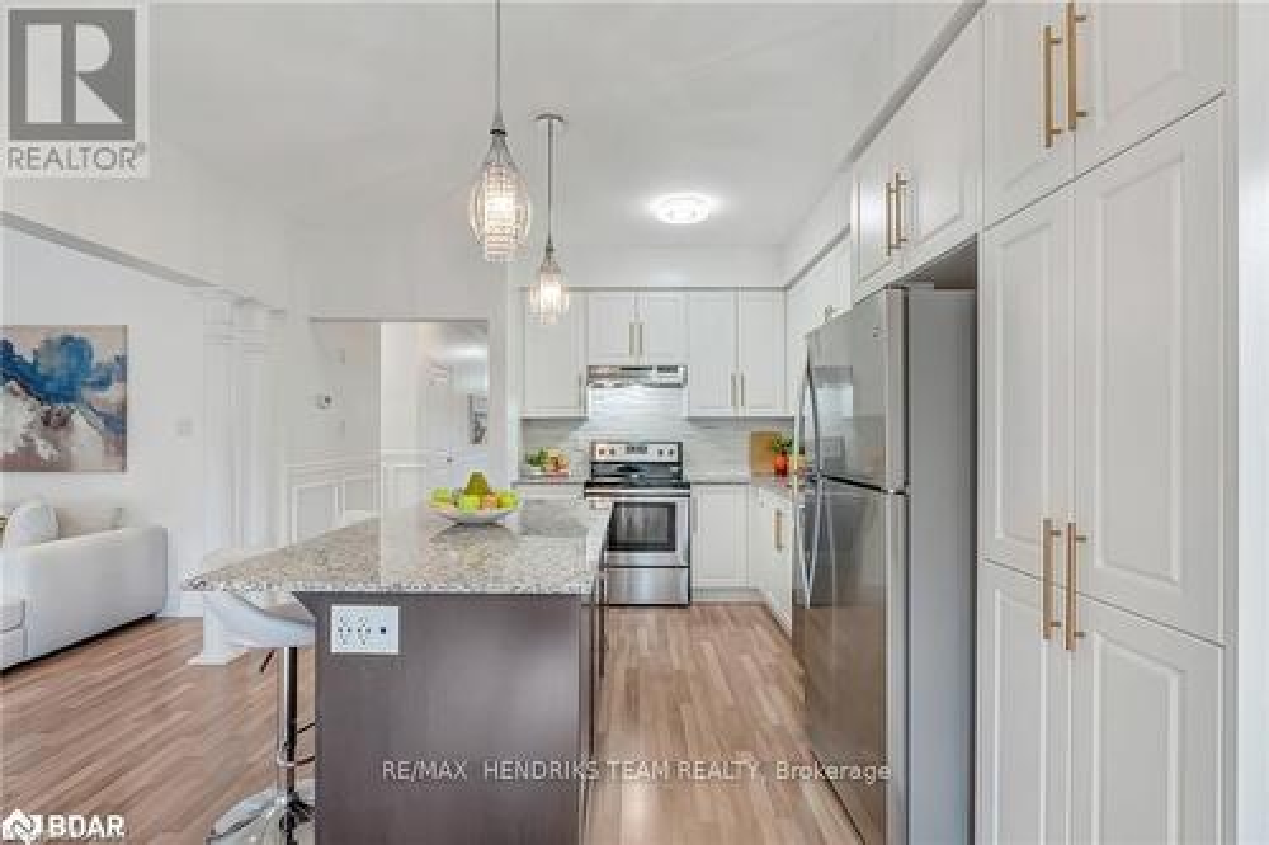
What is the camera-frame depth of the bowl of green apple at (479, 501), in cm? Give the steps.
Edge pixels: (428, 498), (519, 499)
Actual size parallel to the image plane ≈ 31.3 cm
Size in pixels = √((519 - 428)² + (499 - 498)²) = 91 px
Focal length ≈ 720 px
Depth = focal length × actual size / size in pixels = 720 × 31.3 / 91 = 247.6 cm
